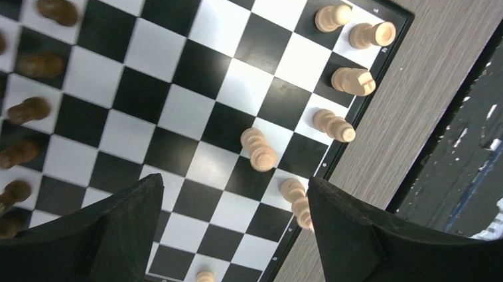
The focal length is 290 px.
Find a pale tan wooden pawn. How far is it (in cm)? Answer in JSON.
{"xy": [330, 123], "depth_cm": 19.1}
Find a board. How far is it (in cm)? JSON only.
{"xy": [201, 62], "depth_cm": 19.3}
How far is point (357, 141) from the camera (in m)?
0.245
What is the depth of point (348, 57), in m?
0.205
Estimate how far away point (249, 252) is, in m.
0.247
